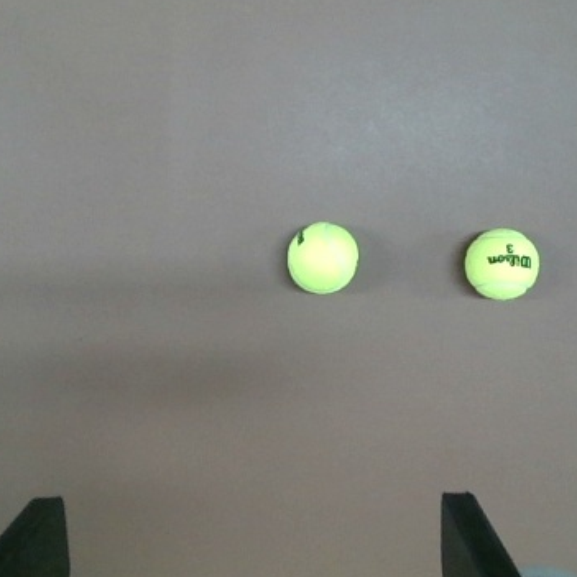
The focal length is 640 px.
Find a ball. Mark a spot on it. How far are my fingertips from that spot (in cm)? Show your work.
Where the fingertips would meet: at (254, 505), depth ~ 16.4 cm
Ball: at (323, 250), depth ~ 58.0 cm
Forward = object depth - fingertip depth = 58.0 - 16.4 = 41.6 cm
Right of the fingertips ~ 3.5 cm
Down from the fingertips ~ -8.1 cm
Distance = sqrt(forward**2 + right**2 + down**2) = sqrt(41.6**2 + 3.5**2 + (-8.1)**2) = 42.5 cm
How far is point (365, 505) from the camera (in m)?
0.678
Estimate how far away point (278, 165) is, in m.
0.631
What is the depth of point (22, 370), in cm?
66.0
